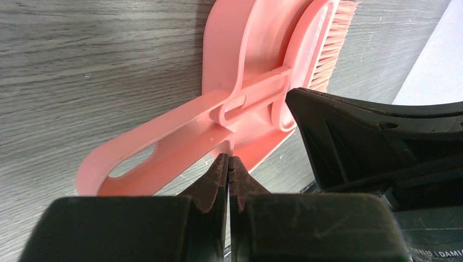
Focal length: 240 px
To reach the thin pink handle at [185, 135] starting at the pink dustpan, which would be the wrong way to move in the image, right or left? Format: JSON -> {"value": "right"}
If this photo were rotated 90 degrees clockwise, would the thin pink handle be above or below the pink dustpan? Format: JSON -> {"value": "above"}
